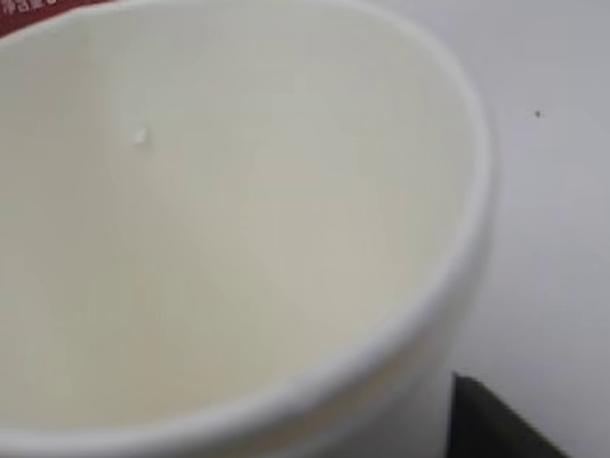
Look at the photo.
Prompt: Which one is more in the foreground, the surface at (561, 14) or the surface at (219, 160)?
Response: In the comparison between the surface at (561, 14) and the surface at (219, 160), the closer to the camera is the surface at (219, 160).

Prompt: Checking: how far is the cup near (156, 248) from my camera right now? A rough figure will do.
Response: The camera's distance to the cup near (156, 248) comes out to 0.13 m.

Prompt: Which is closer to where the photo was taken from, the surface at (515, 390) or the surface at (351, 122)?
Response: Measured from the camera, the closer of the surface at (515, 390) and the surface at (351, 122) is the surface at (351, 122).

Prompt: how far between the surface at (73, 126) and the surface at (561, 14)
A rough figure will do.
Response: The distance separating the surface at (73, 126) and the surface at (561, 14) is roughly 0.25 m.

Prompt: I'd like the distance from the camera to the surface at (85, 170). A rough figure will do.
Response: The camera sees the surface at (85, 170) at a depth of 0.12 m.

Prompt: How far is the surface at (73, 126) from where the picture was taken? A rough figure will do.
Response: From the lens, the surface at (73, 126) is about 0.12 m away.

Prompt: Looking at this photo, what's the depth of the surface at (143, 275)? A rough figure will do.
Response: The camera depth at the surface at (143, 275) is 0.13 m.

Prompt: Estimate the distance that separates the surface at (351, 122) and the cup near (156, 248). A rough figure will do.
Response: In the real scene, the surface at (351, 122) and the cup near (156, 248) are separated by 0.04 m, point to point.

